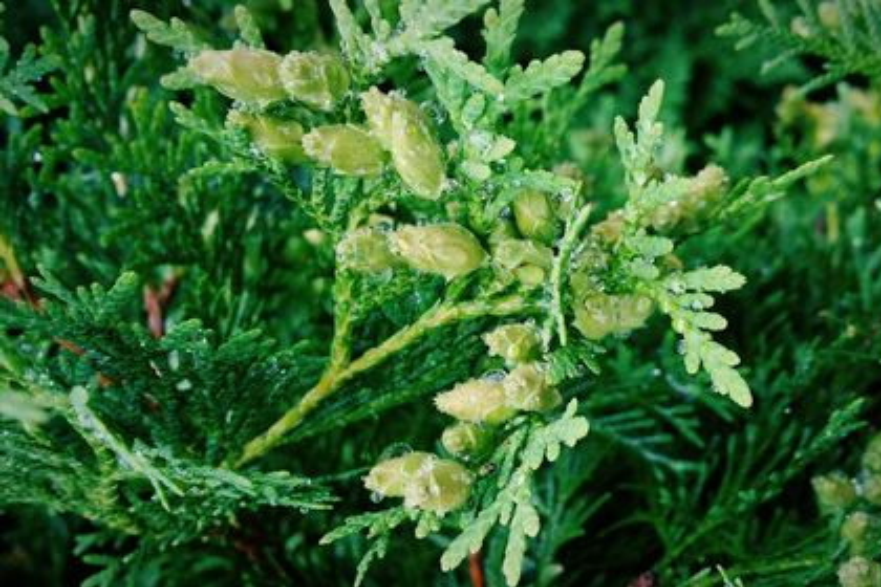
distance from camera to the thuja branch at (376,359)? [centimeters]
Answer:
The depth is 14.5 cm.
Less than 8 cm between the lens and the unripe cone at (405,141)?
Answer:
no
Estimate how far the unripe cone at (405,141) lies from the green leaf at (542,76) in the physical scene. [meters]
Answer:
Looks like 0.013 m.
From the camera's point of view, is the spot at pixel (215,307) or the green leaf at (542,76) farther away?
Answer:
It would be the spot at pixel (215,307).
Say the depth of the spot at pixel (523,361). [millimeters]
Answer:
139 mm, roughly.
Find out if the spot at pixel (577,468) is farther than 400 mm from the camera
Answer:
no
